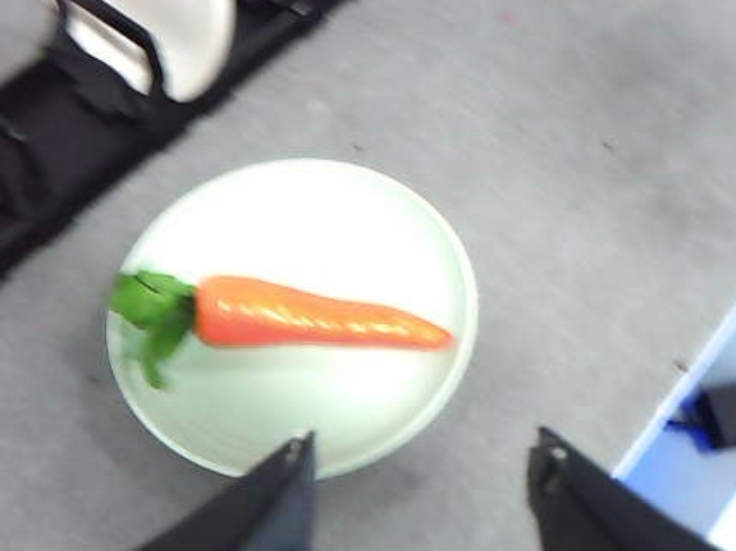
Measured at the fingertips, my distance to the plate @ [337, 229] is 35.9 centimeters.
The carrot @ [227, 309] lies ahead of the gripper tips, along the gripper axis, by 28.1 centimeters.
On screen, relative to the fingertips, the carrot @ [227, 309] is higher.
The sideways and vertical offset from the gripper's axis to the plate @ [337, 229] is 5.4 centimeters to the left and 5.7 centimeters down.
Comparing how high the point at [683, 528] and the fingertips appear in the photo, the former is lower.
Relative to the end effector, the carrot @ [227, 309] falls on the left.
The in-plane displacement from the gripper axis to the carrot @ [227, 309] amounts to 10.8 centimeters to the left and 8.3 centimeters down.
